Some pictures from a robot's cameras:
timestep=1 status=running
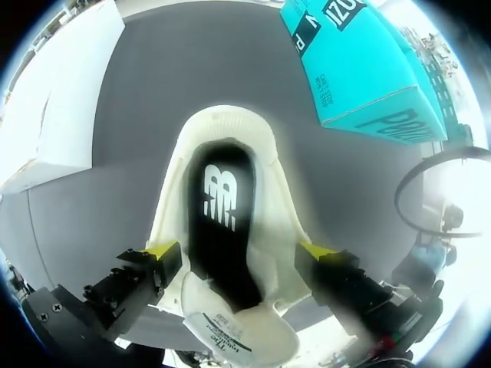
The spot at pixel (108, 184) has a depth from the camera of 15 cm.
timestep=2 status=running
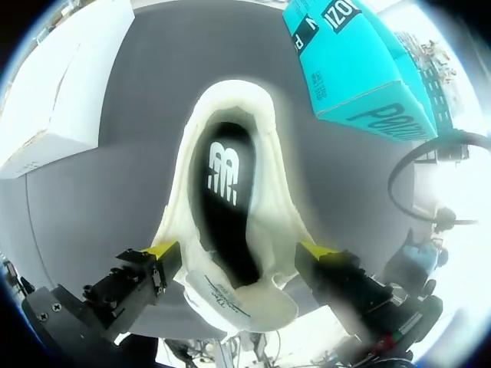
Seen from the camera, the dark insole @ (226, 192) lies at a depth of 16 cm.
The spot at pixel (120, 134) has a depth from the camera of 16 cm.
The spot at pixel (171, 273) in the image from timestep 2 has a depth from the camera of 9 cm.
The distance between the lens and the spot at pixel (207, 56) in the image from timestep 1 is 17 cm.
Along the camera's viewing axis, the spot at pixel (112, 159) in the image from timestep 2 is 16 cm out.
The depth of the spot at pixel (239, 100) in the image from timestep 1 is 18 cm.
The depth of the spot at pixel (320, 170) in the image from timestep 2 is 23 cm.
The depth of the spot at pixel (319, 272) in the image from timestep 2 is 7 cm.
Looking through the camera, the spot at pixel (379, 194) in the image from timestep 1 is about 23 cm away.
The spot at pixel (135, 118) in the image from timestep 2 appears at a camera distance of 16 cm.
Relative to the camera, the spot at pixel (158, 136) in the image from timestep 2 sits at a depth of 17 cm.
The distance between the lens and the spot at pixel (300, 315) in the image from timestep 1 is 21 cm.
